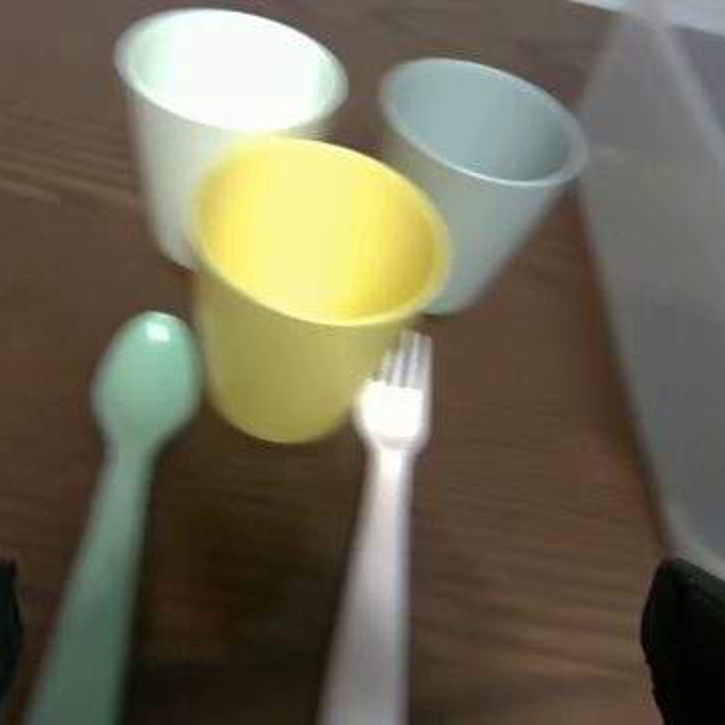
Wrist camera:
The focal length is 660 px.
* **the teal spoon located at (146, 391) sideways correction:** 0.062m left
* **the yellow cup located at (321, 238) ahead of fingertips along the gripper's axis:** 0.159m
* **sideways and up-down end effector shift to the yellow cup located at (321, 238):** 0.000m right / 0.009m up
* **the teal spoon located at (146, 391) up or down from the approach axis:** down
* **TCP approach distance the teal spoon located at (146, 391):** 0.134m
